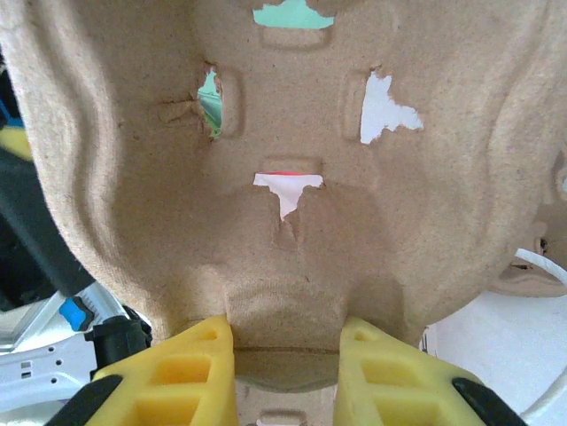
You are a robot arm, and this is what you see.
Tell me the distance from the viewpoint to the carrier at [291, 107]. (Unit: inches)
4.2 in
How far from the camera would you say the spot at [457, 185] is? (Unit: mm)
76 mm
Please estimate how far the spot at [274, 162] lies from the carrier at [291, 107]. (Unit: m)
0.018 m
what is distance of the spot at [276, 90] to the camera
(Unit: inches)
4.1 in
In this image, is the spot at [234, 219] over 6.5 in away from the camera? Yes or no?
no
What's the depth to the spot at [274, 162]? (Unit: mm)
112 mm
